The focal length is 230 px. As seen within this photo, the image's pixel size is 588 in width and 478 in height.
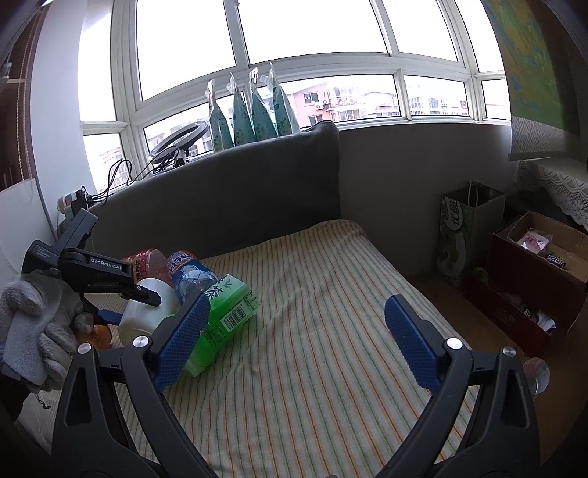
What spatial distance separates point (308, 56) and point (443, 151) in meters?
0.93

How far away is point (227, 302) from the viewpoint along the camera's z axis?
0.22 m

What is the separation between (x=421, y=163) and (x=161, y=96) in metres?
1.26

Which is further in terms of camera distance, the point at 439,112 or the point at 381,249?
the point at 439,112

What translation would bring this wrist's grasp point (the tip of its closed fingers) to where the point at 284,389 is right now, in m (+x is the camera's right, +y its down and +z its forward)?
(-0.011, 0.102, 0.036)

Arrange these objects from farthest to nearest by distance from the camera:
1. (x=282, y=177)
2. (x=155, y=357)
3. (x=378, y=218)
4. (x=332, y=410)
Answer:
(x=378, y=218), (x=282, y=177), (x=332, y=410), (x=155, y=357)

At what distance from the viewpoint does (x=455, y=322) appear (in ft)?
1.35

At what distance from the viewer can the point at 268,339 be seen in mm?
221

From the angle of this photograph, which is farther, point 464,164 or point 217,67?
point 217,67

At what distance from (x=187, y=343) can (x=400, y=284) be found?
0.781 ft

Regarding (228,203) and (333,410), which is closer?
(333,410)

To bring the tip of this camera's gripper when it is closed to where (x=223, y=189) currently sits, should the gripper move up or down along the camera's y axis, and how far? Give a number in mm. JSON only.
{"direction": "up", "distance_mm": 122}

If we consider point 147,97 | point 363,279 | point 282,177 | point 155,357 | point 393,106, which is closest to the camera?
point 155,357

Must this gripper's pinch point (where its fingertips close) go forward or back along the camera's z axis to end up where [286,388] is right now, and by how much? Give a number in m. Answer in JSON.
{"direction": "forward", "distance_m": 0.036}

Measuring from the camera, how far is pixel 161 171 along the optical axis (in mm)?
429

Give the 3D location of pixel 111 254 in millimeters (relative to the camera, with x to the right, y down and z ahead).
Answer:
(-465, 56, 430)

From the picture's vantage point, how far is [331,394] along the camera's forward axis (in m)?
0.15

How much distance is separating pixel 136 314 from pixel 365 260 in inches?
11.76

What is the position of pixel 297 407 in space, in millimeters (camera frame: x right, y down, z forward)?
(2, 144, 146)

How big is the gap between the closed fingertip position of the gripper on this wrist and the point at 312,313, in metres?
0.13

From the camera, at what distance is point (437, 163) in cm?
46.1

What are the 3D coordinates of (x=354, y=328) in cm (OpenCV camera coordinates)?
(5.9, 9.7, 20.8)

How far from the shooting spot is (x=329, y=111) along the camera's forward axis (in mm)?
1104

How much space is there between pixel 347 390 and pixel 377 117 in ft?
4.42

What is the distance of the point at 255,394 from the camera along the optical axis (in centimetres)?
16.2

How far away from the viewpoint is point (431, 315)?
0.624 ft

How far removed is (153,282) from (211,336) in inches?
5.02
